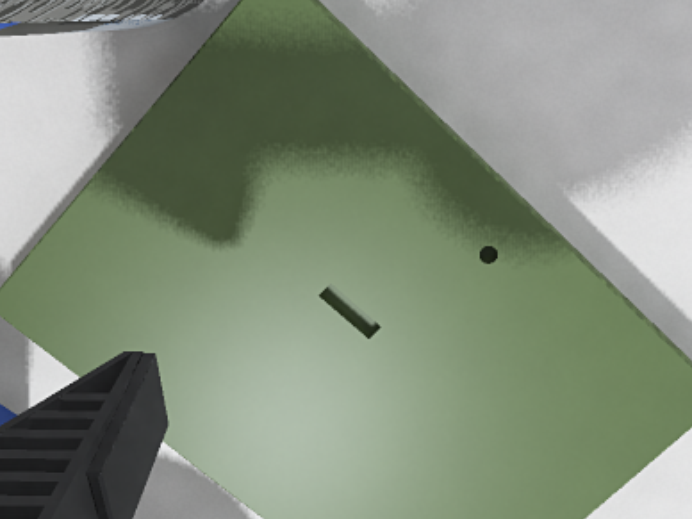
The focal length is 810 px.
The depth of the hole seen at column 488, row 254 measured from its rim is 5 mm.
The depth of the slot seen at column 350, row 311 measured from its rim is 4 mm.
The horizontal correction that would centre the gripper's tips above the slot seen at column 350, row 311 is 20 mm.
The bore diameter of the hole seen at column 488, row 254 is 4 mm.
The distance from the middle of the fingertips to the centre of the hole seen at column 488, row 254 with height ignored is 18 mm.
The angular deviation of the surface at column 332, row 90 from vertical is 90 degrees.
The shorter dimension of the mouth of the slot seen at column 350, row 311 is 4 mm.
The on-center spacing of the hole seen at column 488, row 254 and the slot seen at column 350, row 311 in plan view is 35 mm.
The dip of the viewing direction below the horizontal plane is 73 degrees.
